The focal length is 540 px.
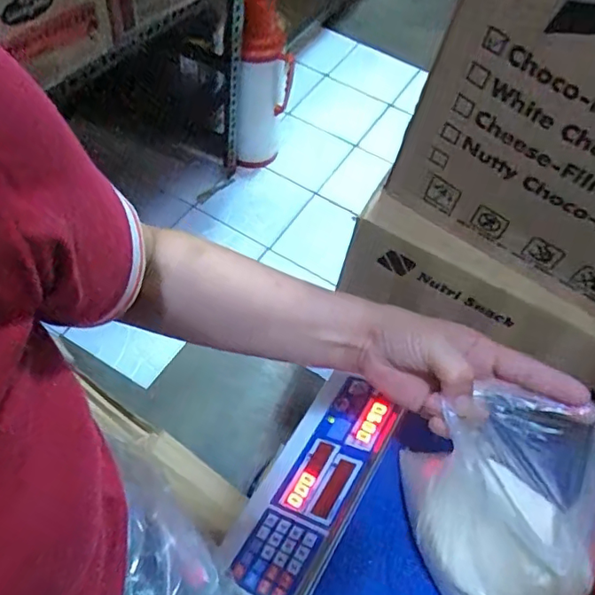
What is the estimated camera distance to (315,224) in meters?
1.302

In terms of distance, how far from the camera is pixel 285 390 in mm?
989

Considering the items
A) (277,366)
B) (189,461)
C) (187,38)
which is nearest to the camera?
(189,461)

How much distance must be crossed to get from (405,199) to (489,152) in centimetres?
15.4

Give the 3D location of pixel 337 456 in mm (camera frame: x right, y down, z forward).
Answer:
(43, 170, 569)

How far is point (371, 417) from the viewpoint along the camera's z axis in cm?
59.0

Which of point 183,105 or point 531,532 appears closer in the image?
point 531,532

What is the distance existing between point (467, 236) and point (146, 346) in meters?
0.603

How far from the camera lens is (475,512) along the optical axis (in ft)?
1.270

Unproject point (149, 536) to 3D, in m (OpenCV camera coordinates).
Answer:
(-0.128, 0.207, 0.457)

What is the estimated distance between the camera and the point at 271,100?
3.807 feet

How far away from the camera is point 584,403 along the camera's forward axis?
1.171 ft

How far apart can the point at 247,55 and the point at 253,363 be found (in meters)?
0.594

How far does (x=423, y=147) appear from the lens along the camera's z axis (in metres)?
0.677

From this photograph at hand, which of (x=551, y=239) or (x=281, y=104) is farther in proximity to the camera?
(x=281, y=104)

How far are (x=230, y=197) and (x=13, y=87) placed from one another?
3.348 feet

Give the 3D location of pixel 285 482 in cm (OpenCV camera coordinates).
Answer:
(-1.3, 19.7, 56.5)

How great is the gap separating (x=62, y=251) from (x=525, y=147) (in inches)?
19.93

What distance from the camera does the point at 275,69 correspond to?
1082 millimetres

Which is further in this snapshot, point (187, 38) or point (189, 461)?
point (187, 38)

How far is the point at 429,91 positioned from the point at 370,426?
394 millimetres

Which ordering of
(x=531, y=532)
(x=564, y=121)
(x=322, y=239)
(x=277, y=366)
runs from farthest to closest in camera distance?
(x=322, y=239), (x=277, y=366), (x=564, y=121), (x=531, y=532)

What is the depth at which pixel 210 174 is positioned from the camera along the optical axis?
1250 mm
